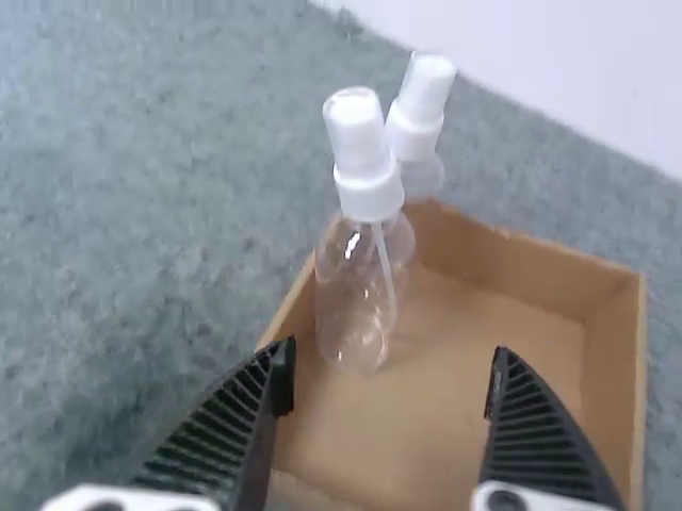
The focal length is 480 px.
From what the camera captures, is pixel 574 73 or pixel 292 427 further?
pixel 574 73

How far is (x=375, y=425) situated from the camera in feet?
0.824

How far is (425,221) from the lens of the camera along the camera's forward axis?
0.938ft

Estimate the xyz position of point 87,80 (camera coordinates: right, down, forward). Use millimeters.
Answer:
(-203, -141, 394)

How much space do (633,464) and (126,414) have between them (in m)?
0.234

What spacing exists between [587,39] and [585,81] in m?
0.032

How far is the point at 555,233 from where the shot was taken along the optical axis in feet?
1.120

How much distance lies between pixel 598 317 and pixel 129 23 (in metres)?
0.445

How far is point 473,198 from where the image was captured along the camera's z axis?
1.192 feet

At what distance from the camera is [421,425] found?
0.827 feet

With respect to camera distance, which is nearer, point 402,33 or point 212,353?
point 212,353

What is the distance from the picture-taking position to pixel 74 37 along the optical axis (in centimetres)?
42.4

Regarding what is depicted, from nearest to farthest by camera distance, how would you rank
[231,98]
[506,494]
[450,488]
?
1. [506,494]
2. [450,488]
3. [231,98]

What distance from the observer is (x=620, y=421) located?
222 mm

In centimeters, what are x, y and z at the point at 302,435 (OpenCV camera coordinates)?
(-1.8, 9.3, 24.7)

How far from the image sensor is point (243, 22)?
44.4 cm

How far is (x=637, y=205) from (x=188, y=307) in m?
0.324

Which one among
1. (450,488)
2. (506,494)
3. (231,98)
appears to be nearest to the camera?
(506,494)

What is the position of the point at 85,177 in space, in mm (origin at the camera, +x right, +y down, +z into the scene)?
(-174, -53, 336)

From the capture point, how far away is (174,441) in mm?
93

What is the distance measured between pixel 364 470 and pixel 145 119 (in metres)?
0.294

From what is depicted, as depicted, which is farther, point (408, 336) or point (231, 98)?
point (231, 98)

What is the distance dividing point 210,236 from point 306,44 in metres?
0.222
